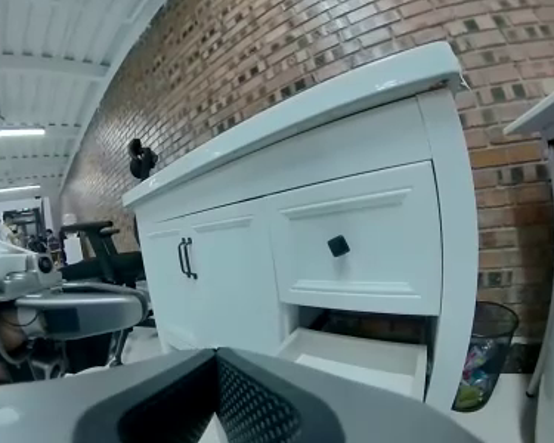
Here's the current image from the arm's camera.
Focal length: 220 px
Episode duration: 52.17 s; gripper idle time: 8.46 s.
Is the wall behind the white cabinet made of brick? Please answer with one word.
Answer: Yes
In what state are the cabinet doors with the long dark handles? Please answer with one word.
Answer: Shut
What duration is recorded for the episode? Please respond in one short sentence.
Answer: The recorded episode duration is 52.17 s.
Work out how far the open drawer at (364, 362) is from the camera's viewpoint.
Answer: 0.396 metres
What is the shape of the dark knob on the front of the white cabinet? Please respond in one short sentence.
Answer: The knob is roughly square.
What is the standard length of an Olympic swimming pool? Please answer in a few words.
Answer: 50 metres
Roughly how far is the spot at pixel (337, 65) from the open drawer at (364, 362) in the actual scene?
Answer: 0.909 metres
